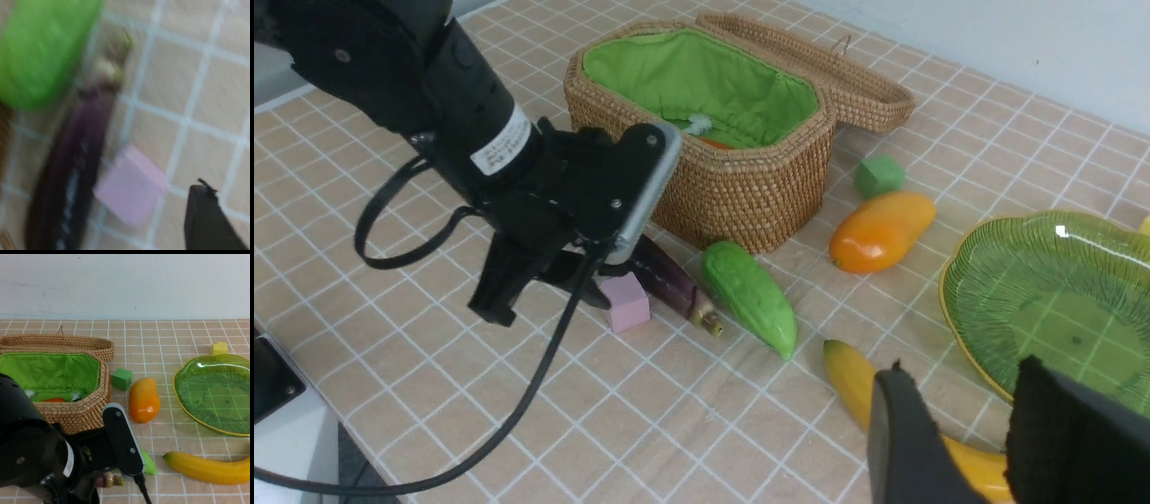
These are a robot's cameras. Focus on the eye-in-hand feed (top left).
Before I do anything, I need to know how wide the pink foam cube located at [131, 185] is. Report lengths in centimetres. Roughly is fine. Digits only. 4
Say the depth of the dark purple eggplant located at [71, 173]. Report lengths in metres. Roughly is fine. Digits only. 0.20
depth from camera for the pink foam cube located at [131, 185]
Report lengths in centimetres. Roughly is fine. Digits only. 20
